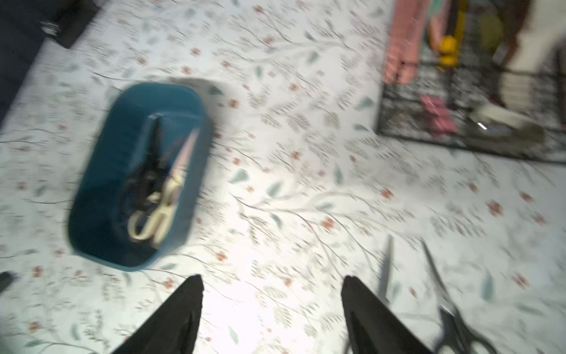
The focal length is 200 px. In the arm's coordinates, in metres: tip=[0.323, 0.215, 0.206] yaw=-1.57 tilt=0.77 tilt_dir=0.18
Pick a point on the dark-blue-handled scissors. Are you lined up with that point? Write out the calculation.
Dark-blue-handled scissors: pixel (462, 341)
Where the gripper would land if it went straight down: (298, 253)
Error right in the picture ~ 0.183 m
Error up in the picture ~ -0.083 m
Picture right, in the arm's axes = (cos(yaw), sin(yaw)) = (cos(-1.57), sin(-1.57)) = (0.001, -1.000)
Picture up, in the arm's axes = (-sin(yaw), cos(yaw)) = (1.000, 0.001)
Move = error right * picture right + error up * picture up = 0.183 * (0.001, -1.000) + (-0.083) * (1.000, 0.001) = (-0.083, -0.183) m
Goal = tip + move = (0.323, 0.215) + (-0.083, -0.183) = (0.240, 0.032) m
Length of the move = sqrt((-0.083)**2 + (-0.183)**2) = 0.201 m
Lined up (within 0.02 m)? 0.201 >= 0.02, so no
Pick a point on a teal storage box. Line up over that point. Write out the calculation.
Teal storage box: pixel (99, 239)
Where the gripper would land if it went straight down: (298, 253)
Error right in the picture ~ -0.297 m
Error up in the picture ~ 0.016 m
Picture right, in the arm's axes = (cos(yaw), sin(yaw)) = (cos(-1.57), sin(-1.57)) = (0.001, -1.000)
Picture up, in the arm's axes = (-sin(yaw), cos(yaw)) = (1.000, 0.001)
Move = error right * picture right + error up * picture up = -0.297 * (0.001, -1.000) + 0.016 * (1.000, 0.001) = (0.016, 0.297) m
Goal = tip + move = (0.323, 0.215) + (0.016, 0.297) = (0.339, 0.512) m
Length of the move = sqrt(0.016**2 + 0.297**2) = 0.297 m
Lined up before the move (within 0.02 m)? 0.297 >= 0.02, so no
